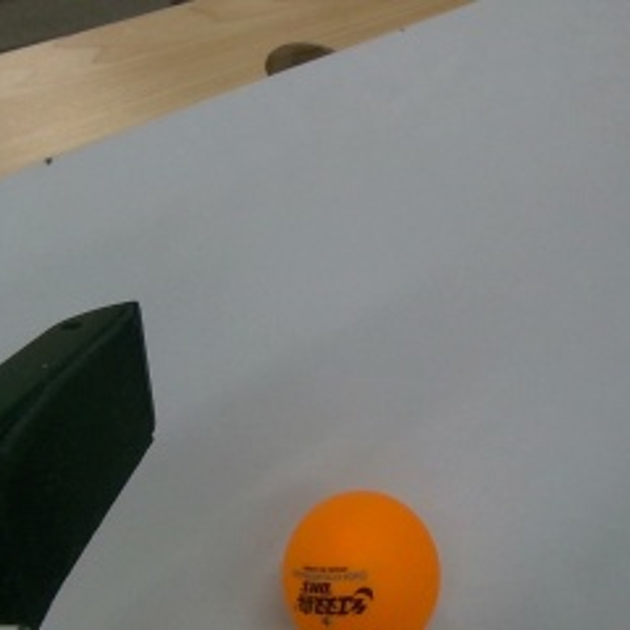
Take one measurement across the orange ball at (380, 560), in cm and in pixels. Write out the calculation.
Actual size ~ 3.7 cm
Opposite edges: (284, 560), (437, 560)
Size in pixels = 437 - 284 = 153 px
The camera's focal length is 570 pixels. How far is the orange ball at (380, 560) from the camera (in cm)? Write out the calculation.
Depth = focal length * actual size / size in pixels = 570 * 3.7 / 153 = 13.8 cm
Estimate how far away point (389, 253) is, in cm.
23.0
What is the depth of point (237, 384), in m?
0.189
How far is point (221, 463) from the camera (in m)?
0.175
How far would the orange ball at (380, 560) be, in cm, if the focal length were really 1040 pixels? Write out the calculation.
Depth = focal length * actual size / size in pixels = 1040 * 3.7 / 153 = 25.2 cm
